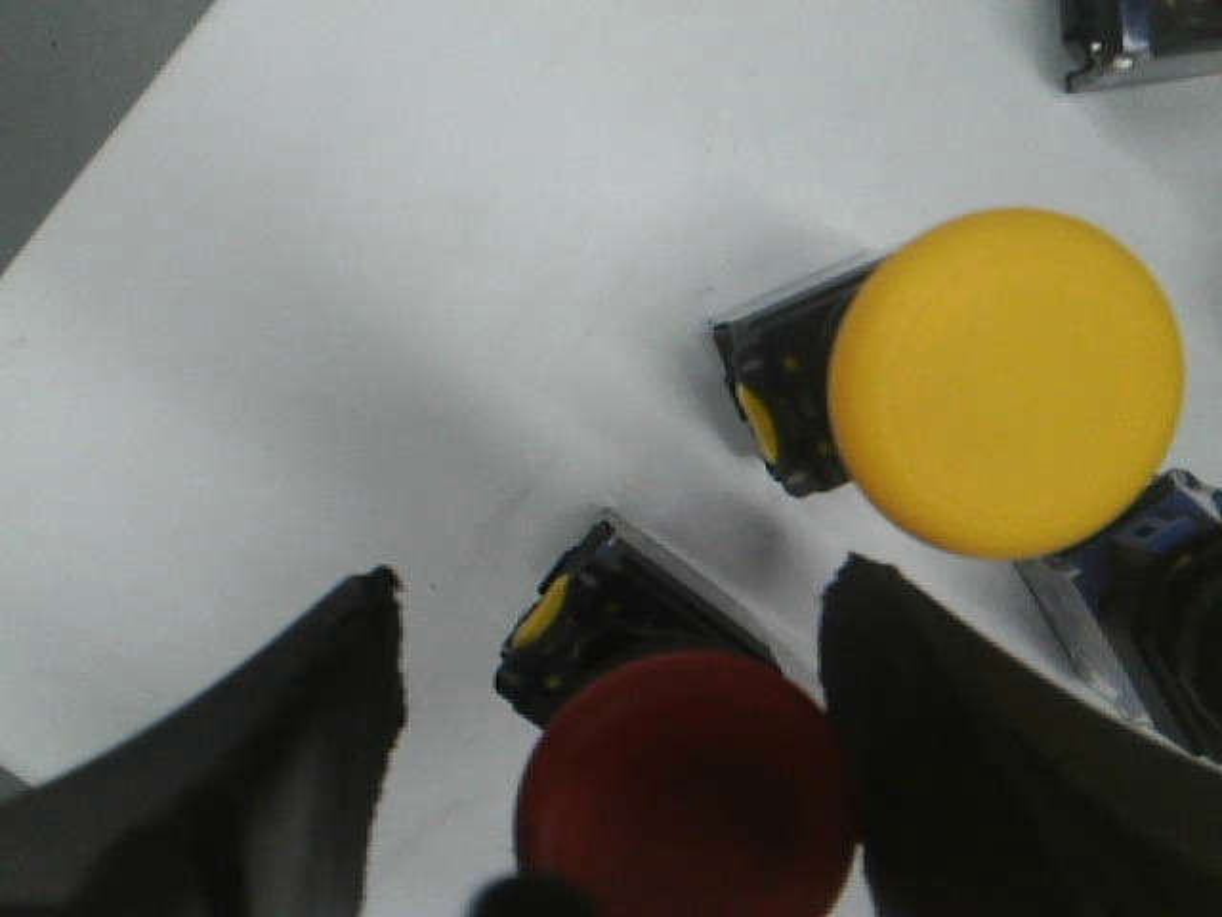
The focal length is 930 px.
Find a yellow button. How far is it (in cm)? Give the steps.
Position in the image: (1007, 367)
Edges: (829, 383), (1182, 383)
Apparent span = 1182 − 829 = 353 px
Physical span ≈ 3.7 cm
Distance from the camera = focal length × physical span / apparent span = 930 × 3.7 / 353 = 9.7 cm
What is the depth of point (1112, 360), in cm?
9.9
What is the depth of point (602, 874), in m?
0.100
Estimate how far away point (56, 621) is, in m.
0.168
